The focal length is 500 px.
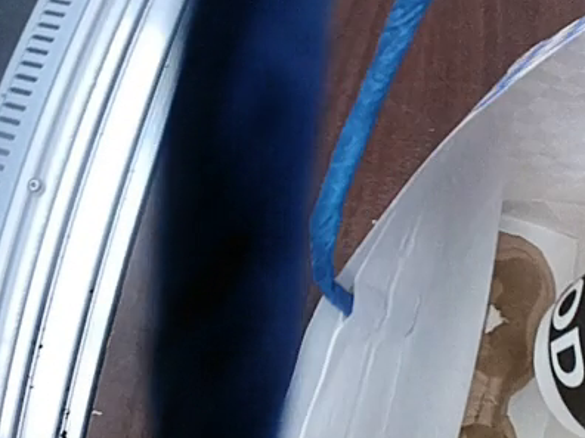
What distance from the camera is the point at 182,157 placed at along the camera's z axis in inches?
12.86

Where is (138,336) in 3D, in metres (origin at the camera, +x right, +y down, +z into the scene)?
(-0.099, 0.076, 0.305)

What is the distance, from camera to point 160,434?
29.8 centimetres

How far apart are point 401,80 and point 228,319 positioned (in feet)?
0.721

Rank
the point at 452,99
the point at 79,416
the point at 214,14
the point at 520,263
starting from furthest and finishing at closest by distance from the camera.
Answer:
the point at 452,99
the point at 214,14
the point at 520,263
the point at 79,416

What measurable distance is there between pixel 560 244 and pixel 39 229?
14.08 inches

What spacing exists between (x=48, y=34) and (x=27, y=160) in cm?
9.7

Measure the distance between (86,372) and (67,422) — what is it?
0.038 m

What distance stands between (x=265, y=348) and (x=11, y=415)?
0.178 meters

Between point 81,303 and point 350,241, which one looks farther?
point 350,241

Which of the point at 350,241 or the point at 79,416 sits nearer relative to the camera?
the point at 79,416

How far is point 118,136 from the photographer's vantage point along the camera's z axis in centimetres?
32.1

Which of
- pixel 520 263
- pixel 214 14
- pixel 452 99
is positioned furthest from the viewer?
pixel 452 99

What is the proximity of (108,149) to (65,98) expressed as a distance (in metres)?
0.051

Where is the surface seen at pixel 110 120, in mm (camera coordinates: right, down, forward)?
(-123, -68, 321)

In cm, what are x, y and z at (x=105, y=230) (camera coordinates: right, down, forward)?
(-12.1, 0.7, 31.0)

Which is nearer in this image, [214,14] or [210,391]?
[210,391]

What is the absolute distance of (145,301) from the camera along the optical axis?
31.0 cm

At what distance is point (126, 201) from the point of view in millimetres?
316

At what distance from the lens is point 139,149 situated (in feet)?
1.058

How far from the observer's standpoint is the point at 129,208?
1.036ft

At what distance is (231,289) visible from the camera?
0.318 m

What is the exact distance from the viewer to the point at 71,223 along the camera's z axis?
1.002ft
